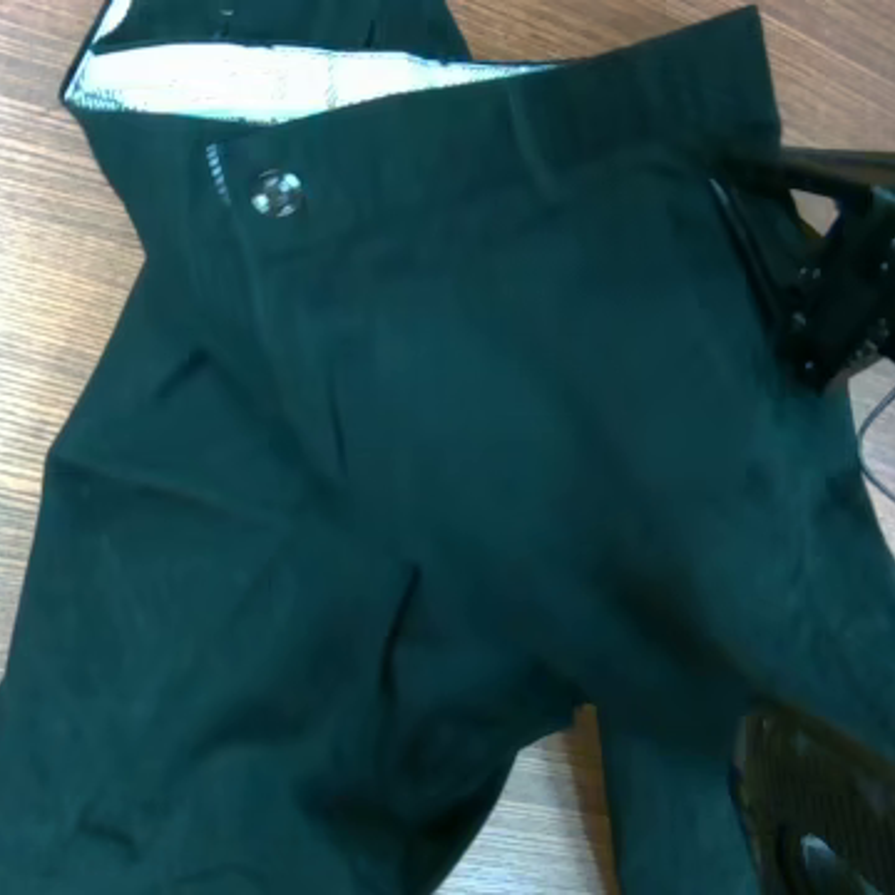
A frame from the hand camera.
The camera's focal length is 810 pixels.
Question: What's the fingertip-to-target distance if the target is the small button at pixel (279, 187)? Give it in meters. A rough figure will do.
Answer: 0.23 m.

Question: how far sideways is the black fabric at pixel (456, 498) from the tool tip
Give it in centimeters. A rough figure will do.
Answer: 4 cm to the right.

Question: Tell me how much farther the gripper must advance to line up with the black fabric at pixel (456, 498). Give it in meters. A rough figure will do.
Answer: 0.20 m.

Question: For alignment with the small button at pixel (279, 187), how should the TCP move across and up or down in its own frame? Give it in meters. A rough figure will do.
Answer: 0.03 m to the left, then 0.03 m up.

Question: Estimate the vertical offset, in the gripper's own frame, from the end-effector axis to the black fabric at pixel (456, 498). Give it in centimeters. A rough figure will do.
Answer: 8 cm down.

